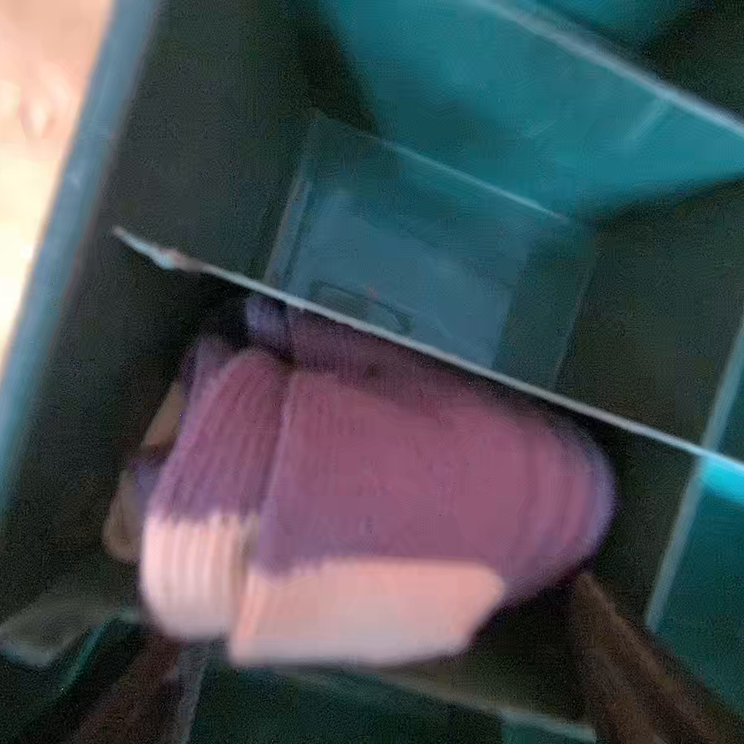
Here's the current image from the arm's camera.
To keep the part of the dark green divided tray at (743, 332) in the shot while discarding one half, left or right, which half goes?
A: left B: right
=> A
If the camera panned right, would the dark green divided tray at (743, 332)'s distance from the centre of the view grow?
A: yes B: no
=> B
